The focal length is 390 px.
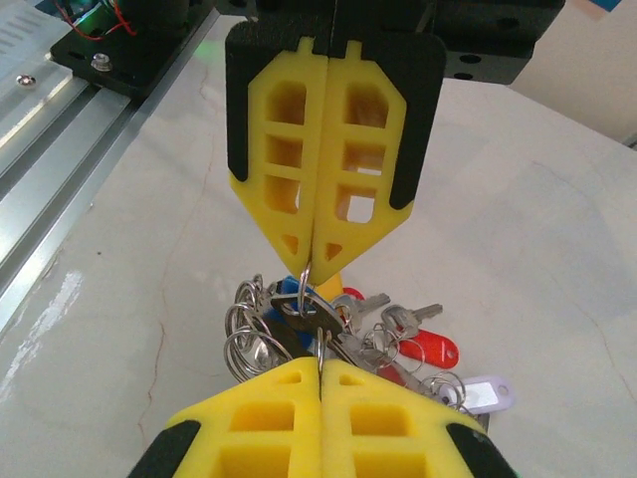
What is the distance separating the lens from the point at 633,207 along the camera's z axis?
1.705 feet

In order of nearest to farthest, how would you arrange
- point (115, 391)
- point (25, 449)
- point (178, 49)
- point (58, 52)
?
point (25, 449) → point (115, 391) → point (58, 52) → point (178, 49)

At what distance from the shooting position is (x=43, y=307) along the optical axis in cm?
19.0

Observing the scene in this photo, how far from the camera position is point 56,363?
0.585 feet

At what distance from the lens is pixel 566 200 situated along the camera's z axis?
1.501ft

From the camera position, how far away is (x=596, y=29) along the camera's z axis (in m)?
0.581

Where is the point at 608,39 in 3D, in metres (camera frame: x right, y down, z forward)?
(0.444, -0.304, 0.590)

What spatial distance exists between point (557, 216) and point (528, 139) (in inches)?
5.46

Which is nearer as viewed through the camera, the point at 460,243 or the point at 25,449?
the point at 25,449

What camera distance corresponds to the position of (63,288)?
0.648 ft

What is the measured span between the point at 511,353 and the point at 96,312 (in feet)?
0.896

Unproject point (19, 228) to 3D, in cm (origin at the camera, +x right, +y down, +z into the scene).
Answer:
(-15.9, -0.6, 20.7)

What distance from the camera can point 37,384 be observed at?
6.74 inches

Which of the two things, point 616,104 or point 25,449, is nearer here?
point 25,449

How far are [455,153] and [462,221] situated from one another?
0.331 ft

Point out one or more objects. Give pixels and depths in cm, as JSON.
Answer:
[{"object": "keys", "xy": [398, 324], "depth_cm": 25.8}]

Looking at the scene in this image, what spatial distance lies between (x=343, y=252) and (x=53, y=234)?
7.24 inches

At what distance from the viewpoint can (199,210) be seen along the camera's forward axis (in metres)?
0.255
